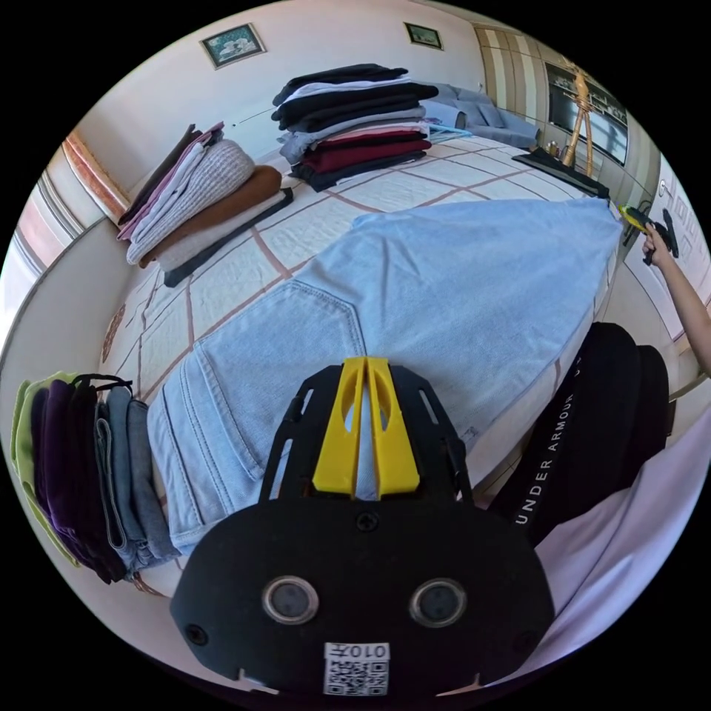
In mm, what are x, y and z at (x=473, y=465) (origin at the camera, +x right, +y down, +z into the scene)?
(139, 123, 208)

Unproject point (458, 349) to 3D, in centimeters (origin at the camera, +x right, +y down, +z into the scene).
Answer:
(10.6, -1.4, 20.4)

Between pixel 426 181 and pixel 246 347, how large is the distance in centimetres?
59.5

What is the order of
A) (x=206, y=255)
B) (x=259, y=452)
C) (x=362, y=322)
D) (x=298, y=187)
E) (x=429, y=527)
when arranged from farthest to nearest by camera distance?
(x=298, y=187), (x=206, y=255), (x=362, y=322), (x=259, y=452), (x=429, y=527)

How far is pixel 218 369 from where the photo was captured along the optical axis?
0.715 ft

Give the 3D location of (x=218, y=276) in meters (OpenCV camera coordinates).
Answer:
(-0.336, -0.208, 0.414)

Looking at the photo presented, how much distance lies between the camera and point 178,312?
0.411m

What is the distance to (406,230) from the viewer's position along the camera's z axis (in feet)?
0.890

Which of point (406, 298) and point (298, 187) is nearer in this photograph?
point (406, 298)

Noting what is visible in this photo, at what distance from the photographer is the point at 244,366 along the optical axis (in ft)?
0.715

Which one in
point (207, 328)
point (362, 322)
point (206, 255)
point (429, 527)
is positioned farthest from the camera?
point (206, 255)

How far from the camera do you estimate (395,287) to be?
24.2 cm

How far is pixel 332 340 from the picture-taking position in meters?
0.227

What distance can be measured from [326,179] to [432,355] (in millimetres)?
634

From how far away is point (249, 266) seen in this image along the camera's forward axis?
39.0 cm

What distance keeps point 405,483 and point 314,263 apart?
28.9 cm

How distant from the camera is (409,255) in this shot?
25.6 centimetres

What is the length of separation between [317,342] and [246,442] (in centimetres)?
12.9

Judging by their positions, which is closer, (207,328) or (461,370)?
(461,370)

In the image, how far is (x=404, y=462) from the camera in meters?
0.067

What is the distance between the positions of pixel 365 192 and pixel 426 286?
0.401 meters

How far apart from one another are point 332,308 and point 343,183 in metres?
0.544
